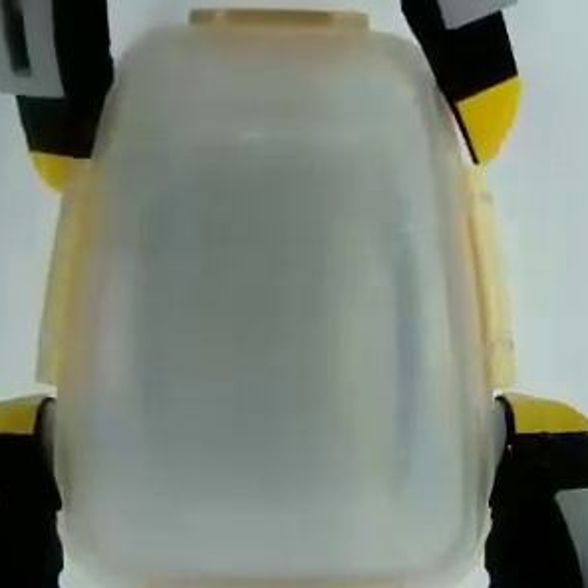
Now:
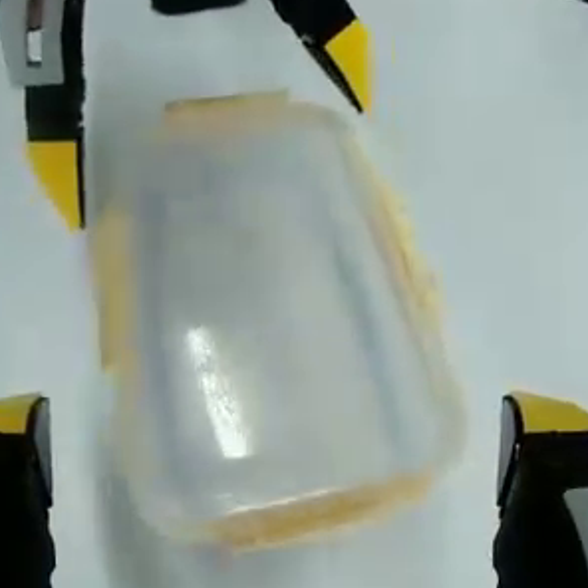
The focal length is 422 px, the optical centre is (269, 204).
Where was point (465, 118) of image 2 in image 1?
[580, 87]
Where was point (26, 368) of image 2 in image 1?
[21, 313]
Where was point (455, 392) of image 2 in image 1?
hidden
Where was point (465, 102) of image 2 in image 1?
[581, 68]
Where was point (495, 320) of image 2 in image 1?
[572, 347]
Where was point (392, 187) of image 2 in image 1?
hidden
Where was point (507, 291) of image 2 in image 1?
out of view
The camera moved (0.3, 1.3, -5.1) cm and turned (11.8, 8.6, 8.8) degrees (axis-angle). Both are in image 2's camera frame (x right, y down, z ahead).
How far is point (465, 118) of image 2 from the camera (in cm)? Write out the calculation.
In image 1: (580, 87)
Lens distortion: too large to triangulate
Depth: about 32.0 cm
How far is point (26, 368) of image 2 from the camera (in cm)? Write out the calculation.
In image 1: (21, 313)
Lens distortion: too large to triangulate
Depth: about 18.2 cm
